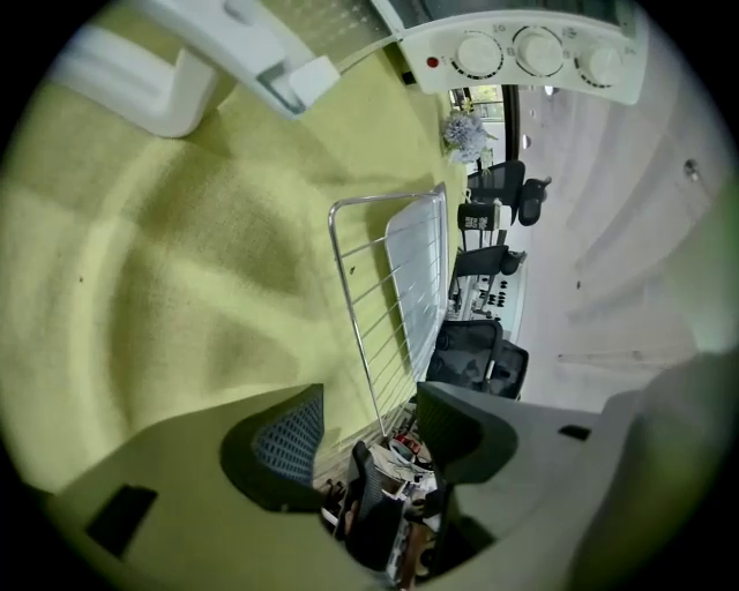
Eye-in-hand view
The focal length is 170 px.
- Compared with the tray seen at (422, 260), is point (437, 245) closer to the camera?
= No
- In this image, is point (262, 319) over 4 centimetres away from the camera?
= Yes
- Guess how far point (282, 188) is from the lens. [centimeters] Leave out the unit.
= 7.6
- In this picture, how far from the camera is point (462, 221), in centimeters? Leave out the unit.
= 47.0
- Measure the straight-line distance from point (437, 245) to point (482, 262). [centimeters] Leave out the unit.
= 126.6
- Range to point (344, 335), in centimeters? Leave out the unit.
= 14.4
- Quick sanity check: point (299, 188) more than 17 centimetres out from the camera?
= No
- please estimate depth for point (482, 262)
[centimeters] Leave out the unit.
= 129.3
